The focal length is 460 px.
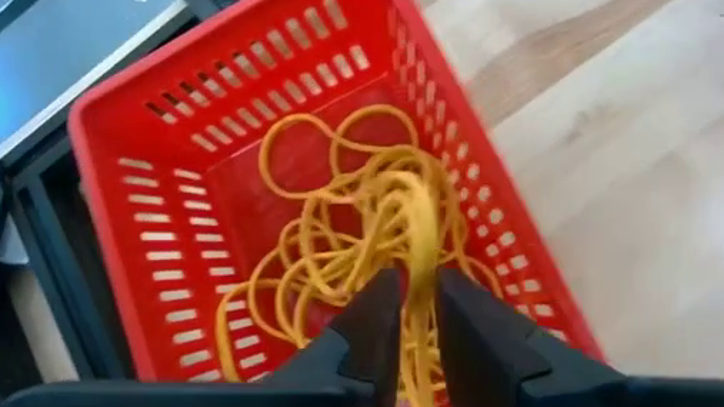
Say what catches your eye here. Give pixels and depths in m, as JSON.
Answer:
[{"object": "red basket", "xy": [134, 234], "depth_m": 0.148}]

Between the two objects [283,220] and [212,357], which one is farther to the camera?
[283,220]

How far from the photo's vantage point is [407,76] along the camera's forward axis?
0.516 feet

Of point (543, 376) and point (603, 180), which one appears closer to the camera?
point (543, 376)

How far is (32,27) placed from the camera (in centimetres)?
144.9

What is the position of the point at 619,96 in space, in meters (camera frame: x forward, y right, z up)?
(0.163, 0.093, 0.039)

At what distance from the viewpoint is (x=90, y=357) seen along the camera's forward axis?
0.179 meters

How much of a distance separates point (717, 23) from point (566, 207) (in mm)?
84

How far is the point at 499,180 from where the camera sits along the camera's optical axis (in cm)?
11.6

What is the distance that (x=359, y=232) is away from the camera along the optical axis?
6.82 inches

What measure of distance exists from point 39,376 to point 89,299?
5.4cm

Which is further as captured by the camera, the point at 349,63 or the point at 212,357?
the point at 349,63

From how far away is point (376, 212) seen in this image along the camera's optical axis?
0.531 feet

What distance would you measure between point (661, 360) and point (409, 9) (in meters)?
0.137

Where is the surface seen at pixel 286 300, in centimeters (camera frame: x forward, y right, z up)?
(17.1, -2.8, -3.6)

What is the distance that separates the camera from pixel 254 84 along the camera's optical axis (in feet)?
0.550

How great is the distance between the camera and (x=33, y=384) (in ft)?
0.652

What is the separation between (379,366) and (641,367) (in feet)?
0.420
